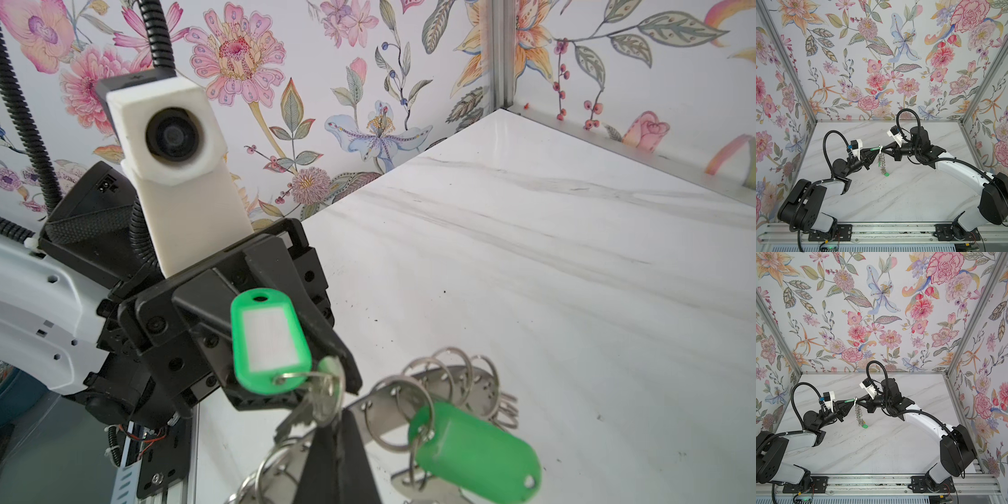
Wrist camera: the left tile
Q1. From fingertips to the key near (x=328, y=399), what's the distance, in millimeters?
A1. 12 millimeters

